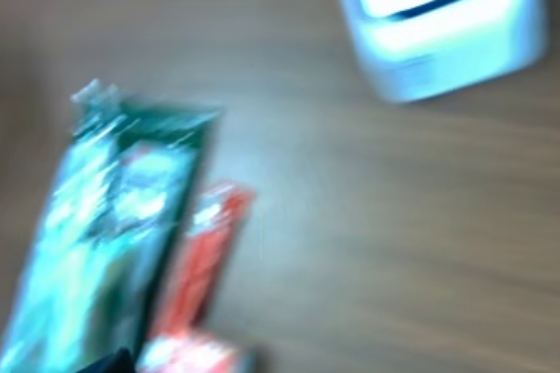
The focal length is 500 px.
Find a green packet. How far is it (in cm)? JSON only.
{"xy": [131, 161], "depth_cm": 40.8}
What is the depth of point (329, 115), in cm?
36.6
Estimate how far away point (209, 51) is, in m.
0.418
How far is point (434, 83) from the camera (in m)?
0.326
